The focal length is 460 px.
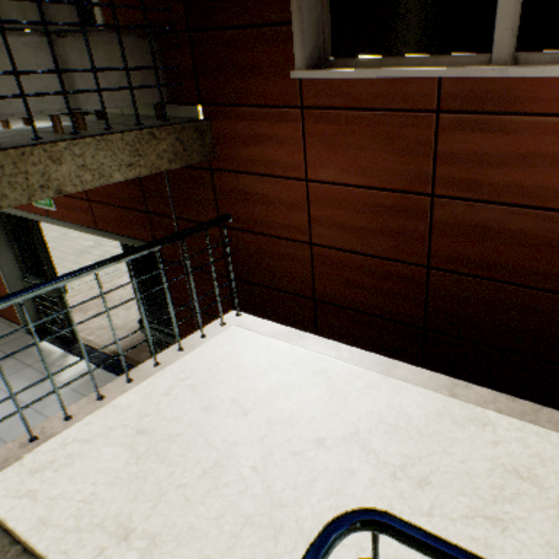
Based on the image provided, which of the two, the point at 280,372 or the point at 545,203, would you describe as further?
the point at 280,372

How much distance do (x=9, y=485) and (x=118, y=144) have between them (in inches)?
87.4

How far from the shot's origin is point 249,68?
3513 millimetres

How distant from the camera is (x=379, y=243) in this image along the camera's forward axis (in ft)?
10.9

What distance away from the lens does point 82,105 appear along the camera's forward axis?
351 cm

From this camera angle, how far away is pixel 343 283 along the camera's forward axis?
3674 mm

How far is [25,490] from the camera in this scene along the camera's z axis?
2.86m

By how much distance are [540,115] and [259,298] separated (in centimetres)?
276

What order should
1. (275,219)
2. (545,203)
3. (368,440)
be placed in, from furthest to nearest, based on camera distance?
(275,219) > (368,440) > (545,203)

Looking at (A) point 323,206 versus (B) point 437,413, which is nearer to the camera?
(B) point 437,413

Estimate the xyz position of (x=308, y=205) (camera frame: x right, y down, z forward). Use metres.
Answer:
(0.25, -0.56, 3.61)

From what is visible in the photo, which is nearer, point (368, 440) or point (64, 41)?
point (368, 440)

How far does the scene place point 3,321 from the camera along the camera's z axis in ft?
29.2

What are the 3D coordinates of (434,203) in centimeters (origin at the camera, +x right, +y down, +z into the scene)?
(102, -49, 294)

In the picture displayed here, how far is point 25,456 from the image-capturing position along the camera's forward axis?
3126 millimetres

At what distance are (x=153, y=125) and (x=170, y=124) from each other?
0.41 feet

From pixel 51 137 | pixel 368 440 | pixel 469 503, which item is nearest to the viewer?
pixel 469 503

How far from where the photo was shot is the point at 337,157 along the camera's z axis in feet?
10.8

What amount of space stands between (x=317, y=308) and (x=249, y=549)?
206 cm

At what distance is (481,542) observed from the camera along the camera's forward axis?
2115 millimetres

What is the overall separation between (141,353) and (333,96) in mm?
5480

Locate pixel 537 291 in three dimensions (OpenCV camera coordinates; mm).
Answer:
(1613, 71, 2686)

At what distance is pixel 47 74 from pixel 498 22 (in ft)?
9.10
